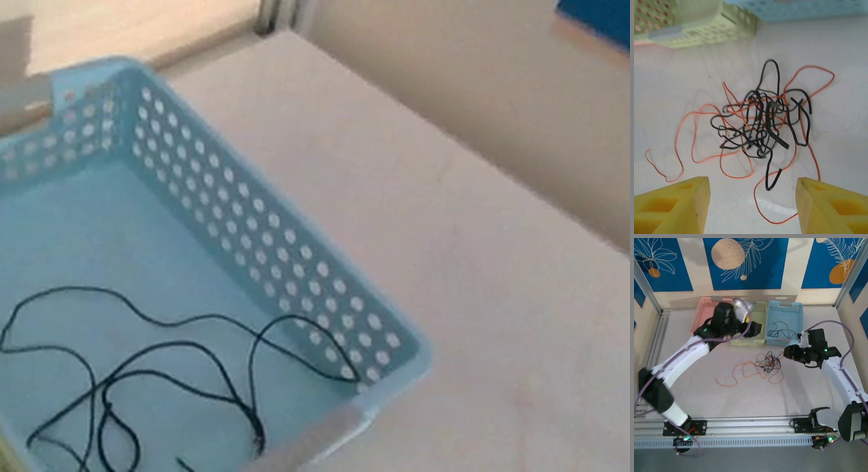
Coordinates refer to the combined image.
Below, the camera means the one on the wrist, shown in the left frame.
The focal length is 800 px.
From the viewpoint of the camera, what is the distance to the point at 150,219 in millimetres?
548

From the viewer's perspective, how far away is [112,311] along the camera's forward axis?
484 mm

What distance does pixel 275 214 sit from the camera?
0.486 meters

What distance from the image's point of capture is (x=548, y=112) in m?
0.687

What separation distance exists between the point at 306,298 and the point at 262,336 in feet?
0.127

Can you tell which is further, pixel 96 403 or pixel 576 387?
pixel 576 387

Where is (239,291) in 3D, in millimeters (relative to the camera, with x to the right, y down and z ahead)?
(-50, 37, 521)

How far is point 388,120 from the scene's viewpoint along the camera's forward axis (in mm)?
712

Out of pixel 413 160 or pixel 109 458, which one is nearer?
pixel 109 458

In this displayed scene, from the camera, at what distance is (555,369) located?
55.3 centimetres

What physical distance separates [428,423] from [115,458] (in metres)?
0.194

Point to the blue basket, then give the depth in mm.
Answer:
(290, 260), 492 mm

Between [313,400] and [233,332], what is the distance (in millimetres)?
66

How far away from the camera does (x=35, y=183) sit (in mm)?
539

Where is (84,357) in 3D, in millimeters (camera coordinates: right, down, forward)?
(-134, 71, 456)

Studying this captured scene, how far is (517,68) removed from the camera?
0.689 m

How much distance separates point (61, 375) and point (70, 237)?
0.109 m
